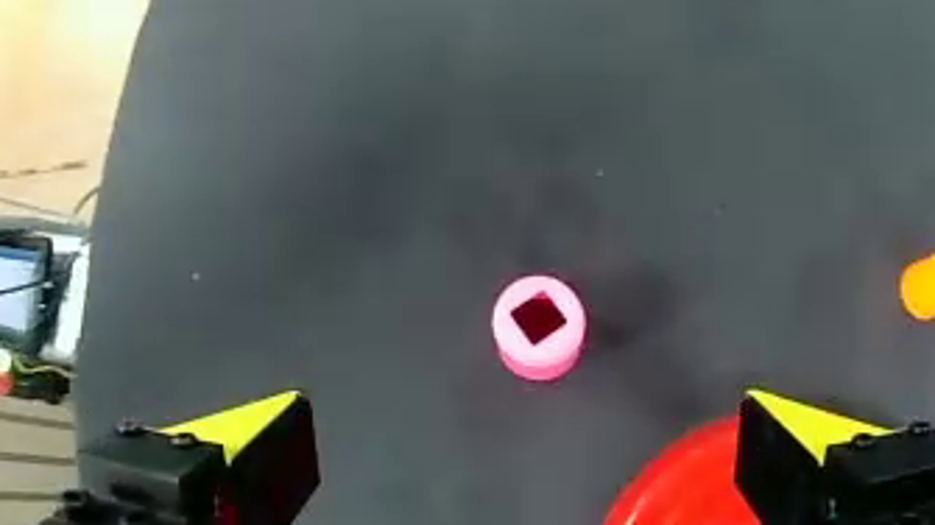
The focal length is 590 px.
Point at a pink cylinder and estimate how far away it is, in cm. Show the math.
Pixel: (540, 330)
Edge pixels: (492, 328), (587, 328)
Apparent span = 587 − 492 = 95 px
Real span ≈ 3.6 cm
Depth = focal length × real span / apparent span = 590 × 3.6 / 95 = 22.4 cm
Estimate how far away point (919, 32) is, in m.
0.34
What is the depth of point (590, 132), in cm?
31.4
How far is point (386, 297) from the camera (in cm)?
28.0
